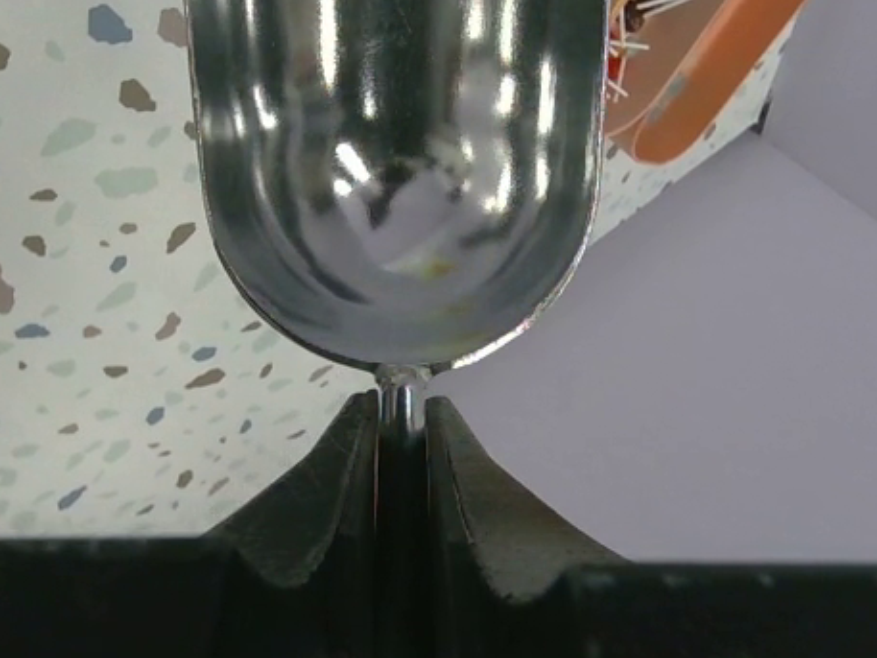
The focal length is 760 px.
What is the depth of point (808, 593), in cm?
3.3
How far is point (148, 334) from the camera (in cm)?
39.6
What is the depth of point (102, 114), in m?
0.288
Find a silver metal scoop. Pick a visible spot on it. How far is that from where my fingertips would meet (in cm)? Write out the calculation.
Where the fingertips would meet: at (401, 402), depth ≈ 14.9 cm
Silver metal scoop: at (400, 29), depth ≈ 11.2 cm
Forward = object depth - fingertip depth = 11.2 - 14.9 = -3.7 cm
Right of the fingertips ≈ 0.0 cm
Down from the fingertips ≈ -6.0 cm
Total distance = √(forward² + right² + down²) = √((-3.7)² + 0.0² + (-6.0)²) = 7.0 cm
